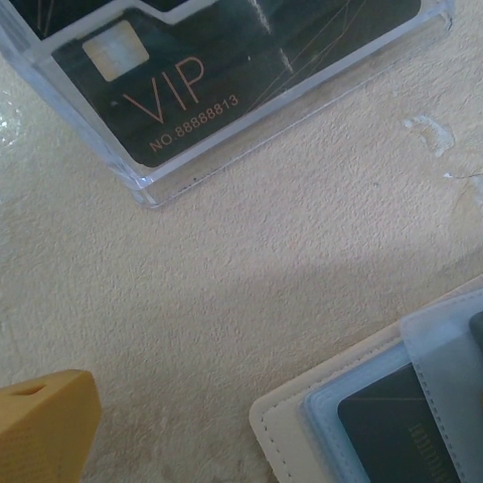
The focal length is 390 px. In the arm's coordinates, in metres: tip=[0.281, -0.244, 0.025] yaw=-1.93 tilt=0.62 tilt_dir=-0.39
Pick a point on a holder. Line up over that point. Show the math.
Holder: pixel (300, 423)
Going straight down, the gripper lands at: (287, 375)
Offset right in the picture ≈ 0.003 m
Offset up in the picture ≈ -0.012 m
Picture right, in the arm's axes = (cos(yaw), sin(yaw)) = (cos(-1.93), sin(-1.93)) = (-0.352, -0.936)
Picture up, in the arm's axes = (-sin(yaw), cos(yaw)) = (0.936, -0.352)
Move = offset right * picture right + offset up * picture up = 0.003 * (-0.352, -0.936) + (-0.012) * (0.936, -0.352) = (-0.012, 0.001) m
New position = tip + move = (0.281, -0.244) + (-0.012, 0.001) = (0.269, -0.243) m
Length of the move = sqrt((-0.012)^2 + 0.001^2) = 0.012 m
Lined up to begin with (within 0.02 m)? 0.012 < 0.02, so yes
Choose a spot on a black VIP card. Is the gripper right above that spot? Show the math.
Black VIP card: pixel (228, 70)
Going straight down, the gripper lands at: (287, 375)
Offset right in the picture ≈ -0.014 m
Offset up in the picture ≈ 0.073 m
Picture right, in the arm's axes = (cos(yaw), sin(yaw)) = (cos(-1.93), sin(-1.93)) = (-0.352, -0.936)
Picture up, in the arm's axes = (-sin(yaw), cos(yaw)) = (0.936, -0.352)
Move = offset right * picture right + offset up * picture up = -0.014 * (-0.352, -0.936) + 0.073 * (0.936, -0.352) = (0.073, -0.013) m
New position = tip + move = (0.281, -0.244) + (0.073, -0.013) = (0.354, -0.257) m
Length of the move = sqrt(0.073^2 + (-0.013)^2) = 0.074 m
Lined up (within 0.02 m)? 0.074 >= 0.02, so no
